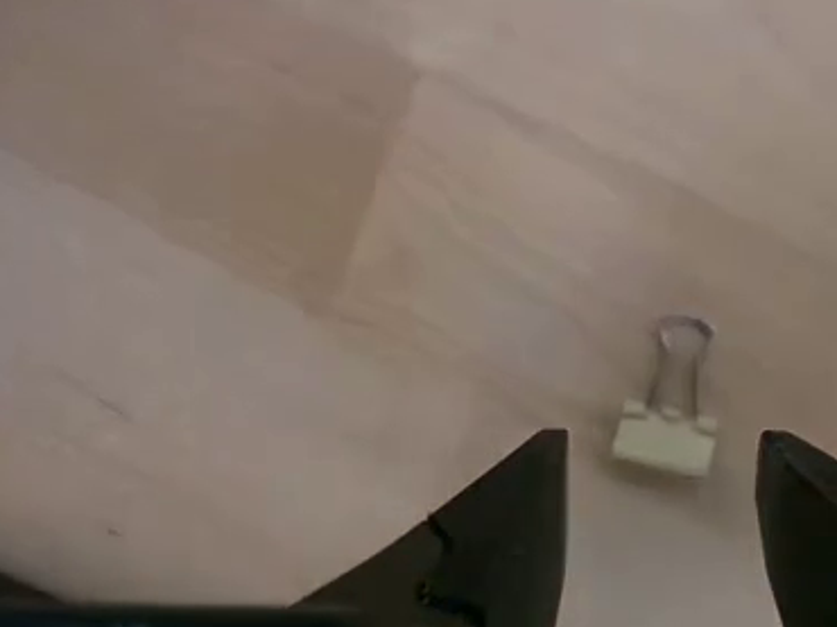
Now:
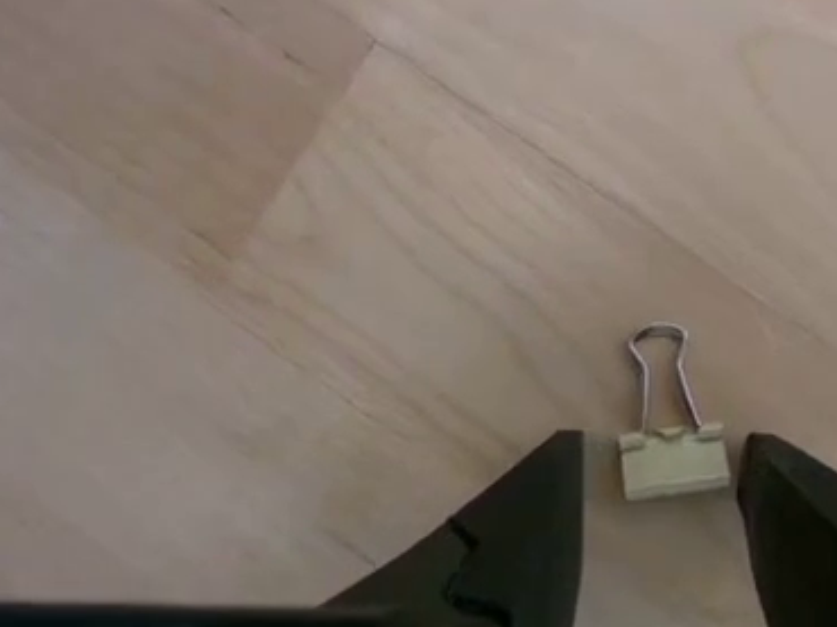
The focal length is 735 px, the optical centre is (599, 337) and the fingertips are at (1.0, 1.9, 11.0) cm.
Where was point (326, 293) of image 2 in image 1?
[417, 308]
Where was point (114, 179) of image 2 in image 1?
[229, 237]
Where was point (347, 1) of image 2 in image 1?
[385, 36]
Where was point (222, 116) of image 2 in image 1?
[305, 166]
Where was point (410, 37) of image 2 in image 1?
[445, 59]
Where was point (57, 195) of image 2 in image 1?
[189, 255]
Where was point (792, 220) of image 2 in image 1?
[825, 166]
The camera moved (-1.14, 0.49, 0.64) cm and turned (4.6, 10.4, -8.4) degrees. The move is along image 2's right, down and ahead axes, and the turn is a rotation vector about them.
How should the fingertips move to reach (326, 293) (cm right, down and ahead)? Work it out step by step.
In image 1: (417, 308)
Lens distortion: small
Corrected for the turn = (417, 308) rotated by (-4.6, -10.4, 8.4) degrees = (270, 329)
Shift in x = 270 − 326 = -56 px
Pixels from centre = 270 − 599 = -329 px
Depth = (focal length × move right − pixels from centre × move ahead) ÷ shift = (735 × (-1.14) − (-329) × 0.64) ÷ (-56) = (-837.9 − (-210.56)) ÷ (-56) = -627.34 ÷ (-56) = 11.2 cm
Right of the camera = (x − centre x) × depth ÷ focal length = (326 − 599) × 11.2 ÷ 735 = -4.2 cm
Down from the camera = (y − centre y) × depth ÷ focal length = (293 − 337) × 11.2 ÷ 735 = -0.7 cm
Offset = (right, down, depth) − fingertips = (-4.2, -0.7, 11.2) − (1.0, 1.9, 11.0) = (-5.2, -2.6, 0.2) cm
Between the fingers? no
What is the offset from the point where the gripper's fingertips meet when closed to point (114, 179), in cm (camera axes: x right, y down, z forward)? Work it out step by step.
In image 1: (229, 237)
Lens distortion: small
Corrected for the turn = (229, 237) rotated by (-4.6, -10.4, 8.4) degrees = (66, 220)
Shift in x = 66 − 114 = -48 px
Pixels from centre = 66 − 599 = -533 px
Depth = (focal length × move right − pixels from centre × move ahead) ÷ shift = (735 × (-1.14) − (-533) × 0.64) ÷ (-48) = (-837.9 − (-341.12)) ÷ (-48) = -496.78 ÷ (-48) = 10.3 cm
Right of the camera ≈ -6.9 cm
Down from the camera ≈ -2.3 cm
Offset = (right, down, depth) − fingertips = (-6.9, -2.3, 10.3) − (1.0, 1.9, 11.0) = (-7.9, -4.2, -0.7) cm
Between the fingers? no
